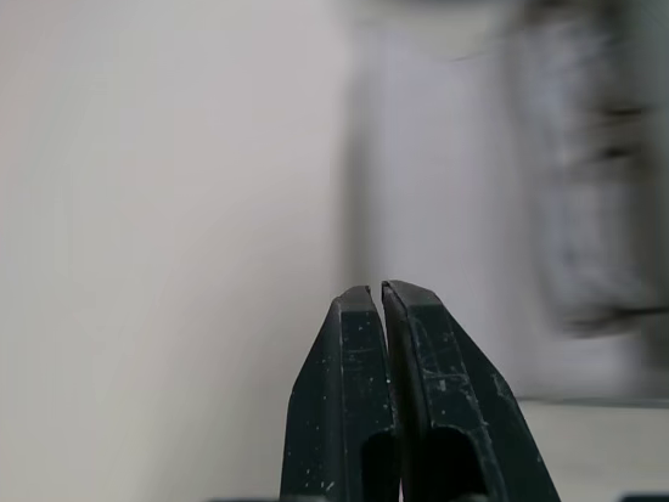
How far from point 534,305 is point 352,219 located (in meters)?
0.082

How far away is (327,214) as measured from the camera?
21.5cm

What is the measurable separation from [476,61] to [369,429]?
0.180 m

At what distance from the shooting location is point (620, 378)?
146 mm

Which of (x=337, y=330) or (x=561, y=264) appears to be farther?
(x=561, y=264)

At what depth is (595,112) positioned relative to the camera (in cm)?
16.6

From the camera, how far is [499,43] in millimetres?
195

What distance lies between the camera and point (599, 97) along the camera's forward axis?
167 millimetres

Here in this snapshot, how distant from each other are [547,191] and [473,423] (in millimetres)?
127

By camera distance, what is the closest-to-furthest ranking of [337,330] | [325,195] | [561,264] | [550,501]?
[550,501]
[337,330]
[561,264]
[325,195]

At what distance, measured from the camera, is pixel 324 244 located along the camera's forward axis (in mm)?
212

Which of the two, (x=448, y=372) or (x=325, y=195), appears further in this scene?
(x=325, y=195)

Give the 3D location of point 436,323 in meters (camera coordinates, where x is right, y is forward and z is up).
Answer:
(0.016, 0.076, -0.012)

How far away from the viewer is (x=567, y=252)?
15.8 cm

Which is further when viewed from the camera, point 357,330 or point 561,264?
point 561,264

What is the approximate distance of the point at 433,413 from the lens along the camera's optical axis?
62 millimetres

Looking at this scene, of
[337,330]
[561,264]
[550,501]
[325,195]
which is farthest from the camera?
[325,195]

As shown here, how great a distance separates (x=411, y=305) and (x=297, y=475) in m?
0.034

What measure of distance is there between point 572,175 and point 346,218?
90mm

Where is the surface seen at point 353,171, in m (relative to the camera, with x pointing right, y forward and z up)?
(0.008, 0.214, 0.035)

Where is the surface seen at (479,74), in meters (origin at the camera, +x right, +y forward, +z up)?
(0.059, 0.196, 0.072)

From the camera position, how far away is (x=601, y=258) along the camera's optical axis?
0.153 meters
